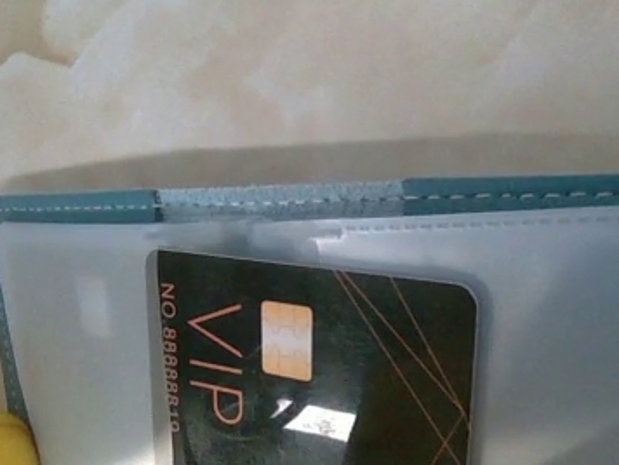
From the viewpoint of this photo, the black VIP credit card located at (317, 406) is 9.9 cm away.
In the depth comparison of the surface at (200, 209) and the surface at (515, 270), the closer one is the surface at (515, 270).
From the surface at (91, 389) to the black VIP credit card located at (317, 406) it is 5.3 cm.
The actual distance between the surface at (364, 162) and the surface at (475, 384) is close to 3.9 cm.
